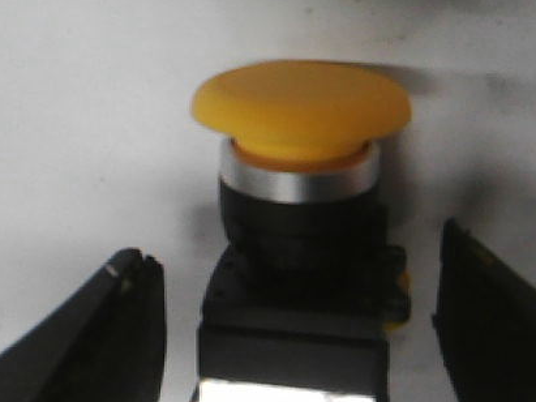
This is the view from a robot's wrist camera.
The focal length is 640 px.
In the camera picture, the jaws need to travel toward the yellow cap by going up.
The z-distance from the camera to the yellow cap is 103mm.
